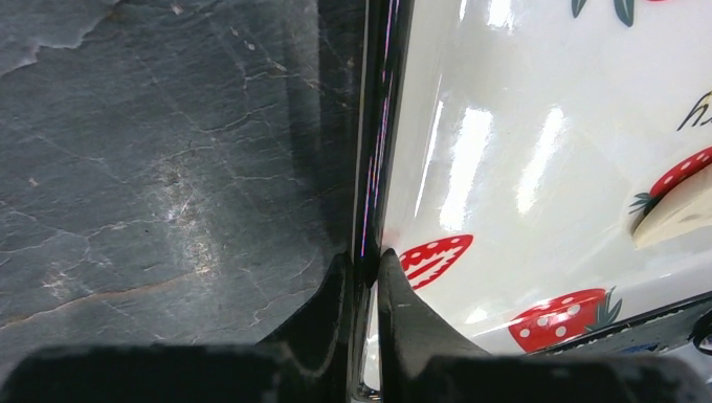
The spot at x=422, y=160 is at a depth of 132 millimetres.
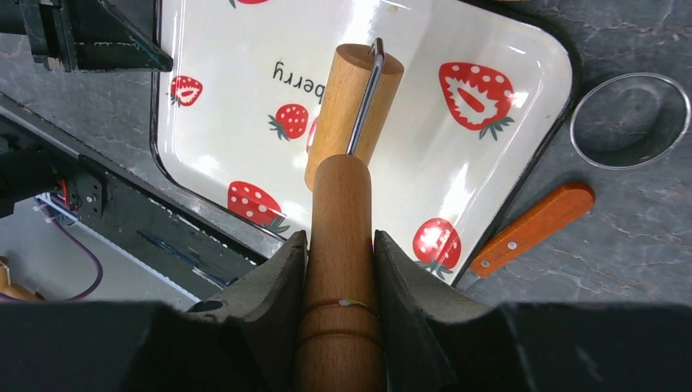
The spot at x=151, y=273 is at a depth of 509 millimetres.
